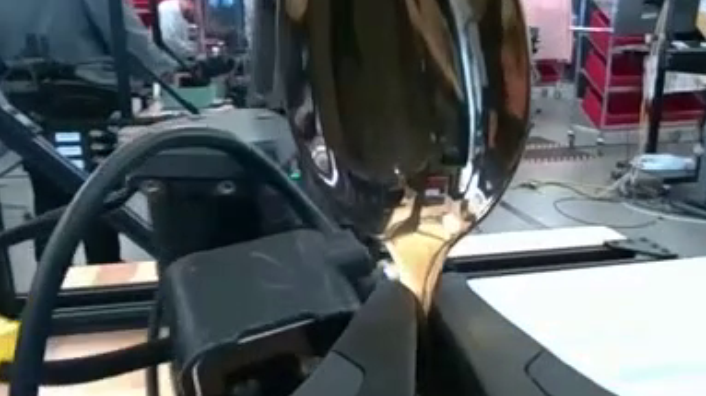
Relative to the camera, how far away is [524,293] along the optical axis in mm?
549

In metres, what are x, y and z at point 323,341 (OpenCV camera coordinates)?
(-0.008, 0.037, 0.156)

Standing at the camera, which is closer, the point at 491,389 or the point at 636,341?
the point at 491,389

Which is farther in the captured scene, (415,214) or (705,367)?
(705,367)

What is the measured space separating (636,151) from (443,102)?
494.4cm

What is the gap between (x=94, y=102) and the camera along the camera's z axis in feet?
6.381

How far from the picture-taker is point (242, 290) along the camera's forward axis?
0.165 m

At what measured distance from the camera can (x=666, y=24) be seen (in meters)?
3.728

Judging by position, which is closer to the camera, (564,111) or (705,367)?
(705,367)

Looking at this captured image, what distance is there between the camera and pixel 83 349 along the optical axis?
0.568m

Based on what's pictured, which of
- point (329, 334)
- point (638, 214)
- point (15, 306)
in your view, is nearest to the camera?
point (329, 334)

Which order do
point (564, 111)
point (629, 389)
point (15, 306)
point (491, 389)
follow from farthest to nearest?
point (564, 111), point (15, 306), point (629, 389), point (491, 389)

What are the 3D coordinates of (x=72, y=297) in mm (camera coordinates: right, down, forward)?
(-296, 105, 629)

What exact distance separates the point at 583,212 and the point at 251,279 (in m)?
3.707

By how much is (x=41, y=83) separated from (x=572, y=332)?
1.878m

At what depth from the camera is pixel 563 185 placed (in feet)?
13.575

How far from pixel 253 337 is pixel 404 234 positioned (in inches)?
2.43

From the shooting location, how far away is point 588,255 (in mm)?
728

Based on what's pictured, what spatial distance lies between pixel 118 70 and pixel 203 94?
0.329 meters

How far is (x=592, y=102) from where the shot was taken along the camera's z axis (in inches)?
196.18

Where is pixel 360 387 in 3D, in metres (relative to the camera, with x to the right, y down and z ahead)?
(0.001, 0.021, 0.065)

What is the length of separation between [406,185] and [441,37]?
2.6 cm

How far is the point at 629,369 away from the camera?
17.98 inches
